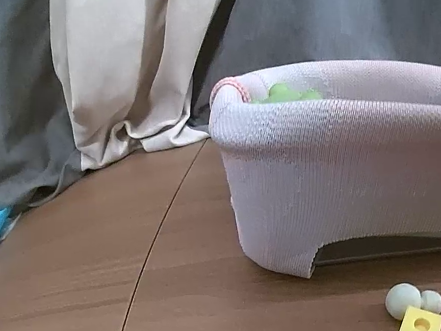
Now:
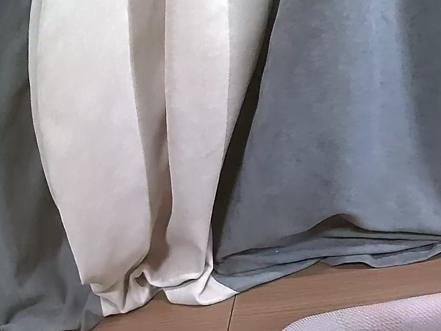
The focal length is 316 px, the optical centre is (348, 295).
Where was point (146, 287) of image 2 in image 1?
[125, 141]
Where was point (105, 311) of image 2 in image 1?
[83, 166]
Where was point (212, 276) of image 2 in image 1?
[187, 124]
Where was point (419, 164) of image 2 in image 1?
[382, 33]
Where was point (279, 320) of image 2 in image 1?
hidden
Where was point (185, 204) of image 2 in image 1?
[173, 50]
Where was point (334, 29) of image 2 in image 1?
out of view
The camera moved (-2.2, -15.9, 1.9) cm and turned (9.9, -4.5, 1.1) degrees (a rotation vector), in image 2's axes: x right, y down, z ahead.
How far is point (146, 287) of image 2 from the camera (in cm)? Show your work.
Same point in image 1: (125, 141)
Lens distortion: too large to triangulate
Depth: about 40.1 cm
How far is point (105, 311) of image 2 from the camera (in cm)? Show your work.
Same point in image 1: (83, 166)
Lens distortion: too large to triangulate
Depth: about 37.4 cm
